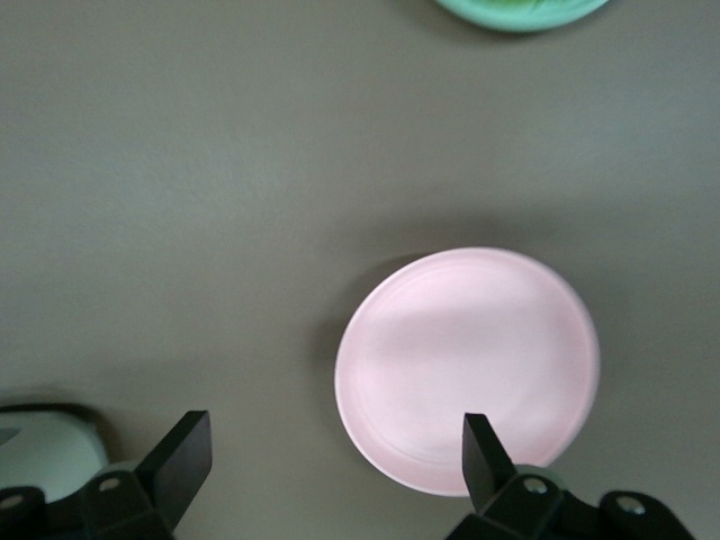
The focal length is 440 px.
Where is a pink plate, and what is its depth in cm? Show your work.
Pixel: (470, 329)
Opposite edges: (341, 414), (591, 322)
Apparent size = sqrt((591 - 341)^2 + (414 - 322)^2) = 266 px
Actual size: about 20.5 cm
Depth = focal length * actual size / apparent size = 440 * 20.5 / 266 = 33.9 cm
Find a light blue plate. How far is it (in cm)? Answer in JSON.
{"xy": [515, 17], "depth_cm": 30.3}
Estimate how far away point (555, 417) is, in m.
0.349
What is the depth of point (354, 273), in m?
0.343
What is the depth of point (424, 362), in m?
0.352
